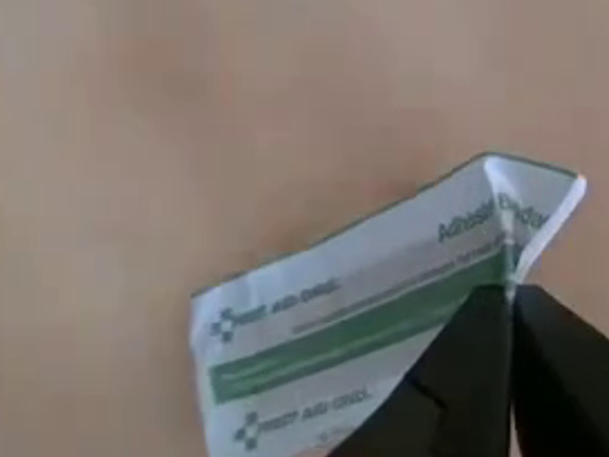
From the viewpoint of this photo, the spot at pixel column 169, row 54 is 0.146 metres away.
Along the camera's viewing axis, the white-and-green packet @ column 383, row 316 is 0.136 metres out.
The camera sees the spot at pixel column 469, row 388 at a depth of 0.072 metres.
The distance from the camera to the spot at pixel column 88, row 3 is 0.149 metres.
